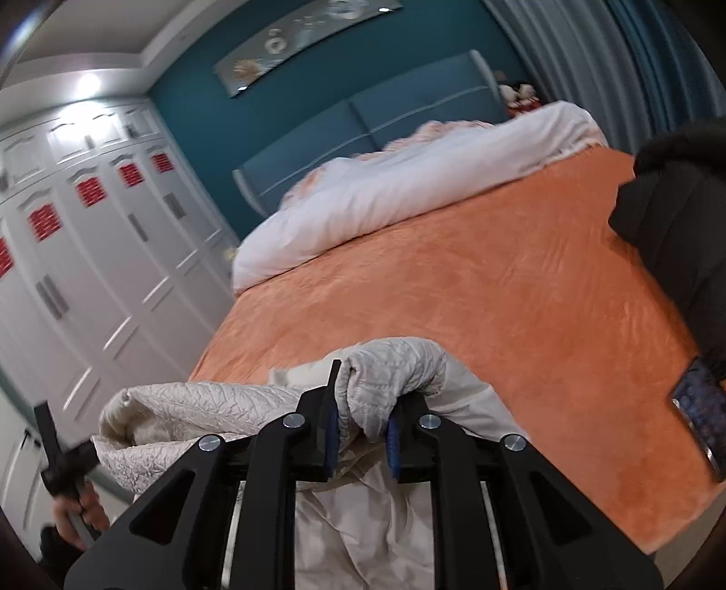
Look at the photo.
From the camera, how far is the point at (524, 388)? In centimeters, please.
29.6cm.
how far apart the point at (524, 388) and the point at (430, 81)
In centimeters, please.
182.8cm.
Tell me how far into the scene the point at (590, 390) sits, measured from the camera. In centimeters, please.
23.7cm.
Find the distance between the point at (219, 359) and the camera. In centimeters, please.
81.3cm.
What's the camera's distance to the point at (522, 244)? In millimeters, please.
510mm.
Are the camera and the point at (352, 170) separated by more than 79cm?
Yes.
